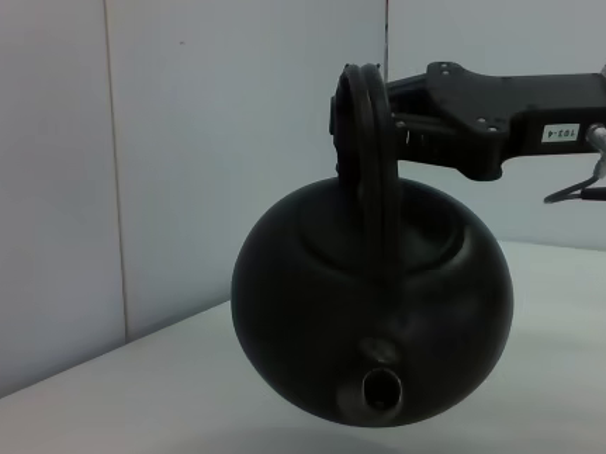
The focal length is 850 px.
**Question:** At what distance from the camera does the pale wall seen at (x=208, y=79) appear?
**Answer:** The pale wall seen at (x=208, y=79) sits about 26.9 inches away.

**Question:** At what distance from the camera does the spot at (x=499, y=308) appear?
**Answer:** The spot at (x=499, y=308) sits about 13.9 inches away.

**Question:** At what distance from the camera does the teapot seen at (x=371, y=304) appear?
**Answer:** The teapot seen at (x=371, y=304) sits about 13.1 inches away.

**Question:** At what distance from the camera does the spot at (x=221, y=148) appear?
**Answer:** The spot at (x=221, y=148) sits about 27.9 inches away.

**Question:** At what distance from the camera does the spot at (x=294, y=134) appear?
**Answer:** The spot at (x=294, y=134) sits about 31.4 inches away.

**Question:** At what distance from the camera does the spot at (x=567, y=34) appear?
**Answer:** The spot at (x=567, y=34) sits about 32.8 inches away.

